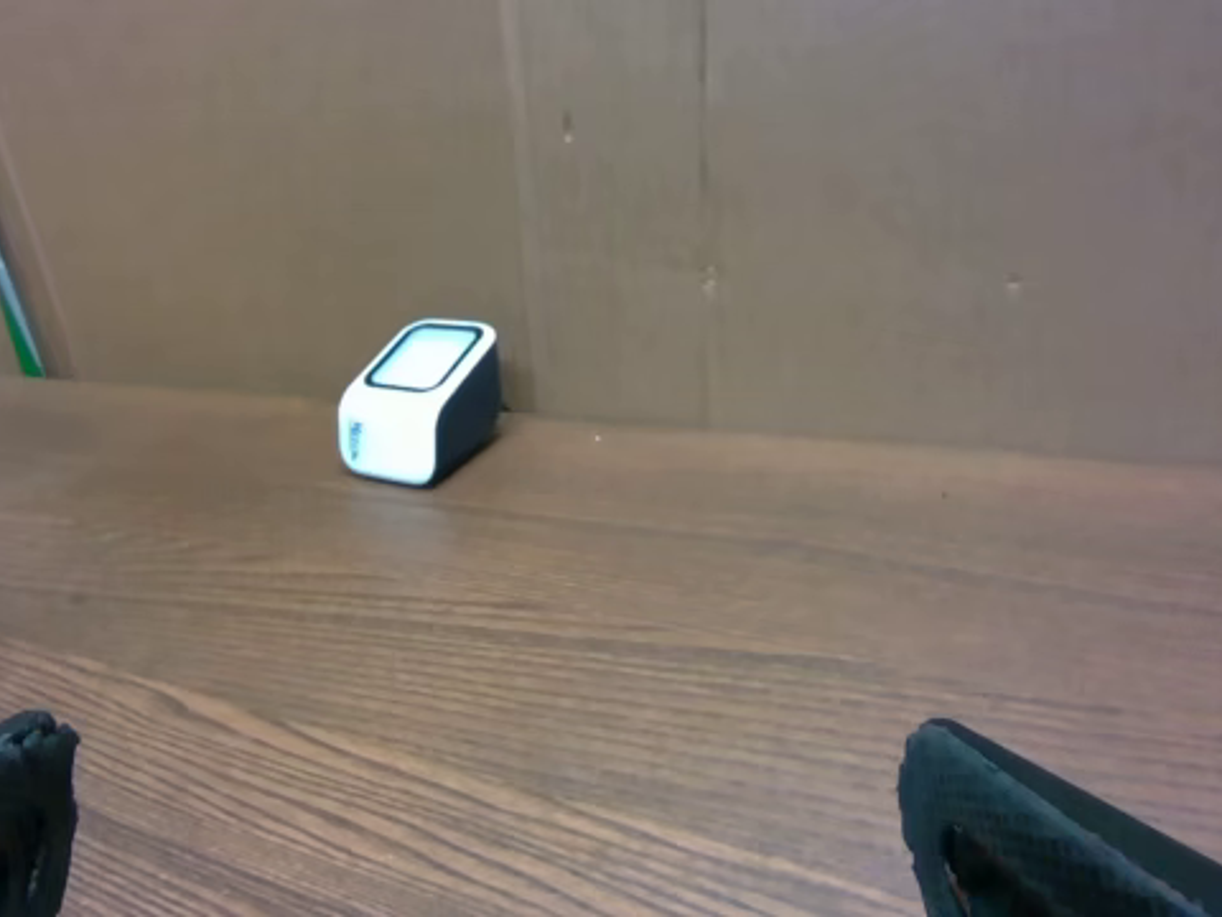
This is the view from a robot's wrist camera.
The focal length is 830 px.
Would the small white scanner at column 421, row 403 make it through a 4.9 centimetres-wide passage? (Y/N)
N

